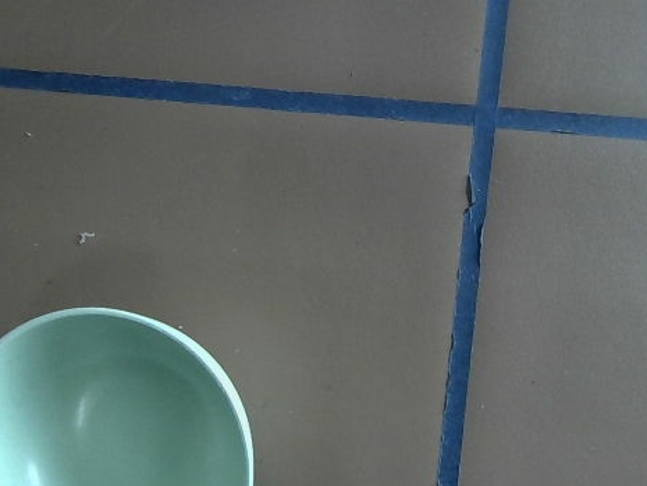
### checking depth order, the spot at column 160, row 70 or the spot at column 0, row 343 nearer the camera?
spot at column 0, row 343

### what depth is the spot at column 288, row 22 at
[cm] Leave out the unit.
31.9

### What depth would a depth sensor at the camera report for the spot at column 13, row 130, in cm? Leave out the unit.
33.3

### More than 15 centimeters between the camera and the spot at column 345, row 117? (yes/no)
yes

### distance from the spot at column 345, row 117 to the spot at column 448, row 449, in cm? Leave out the unit.
16.9

### Range to the spot at column 448, row 449, in cm? Leave out the unit.
31.1

### Tell me the distance from the camera to the spot at column 32, row 24. [cm] Leave out the unit.
33.2

